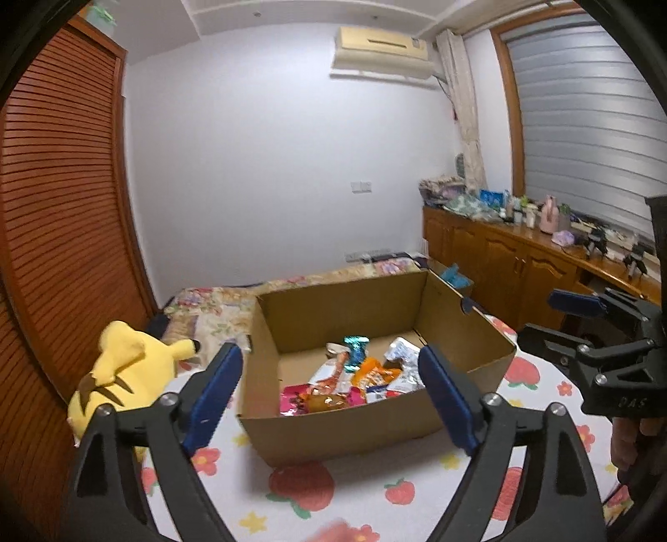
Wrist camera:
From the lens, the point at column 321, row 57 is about 1.51 m away.
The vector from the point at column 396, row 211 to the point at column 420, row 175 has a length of 0.41 m.
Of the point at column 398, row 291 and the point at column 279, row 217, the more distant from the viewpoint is the point at column 279, row 217.
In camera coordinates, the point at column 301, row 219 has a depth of 2.01 m.
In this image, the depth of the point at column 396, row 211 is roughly 2.17 m.
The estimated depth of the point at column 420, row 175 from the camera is 2.08 m.
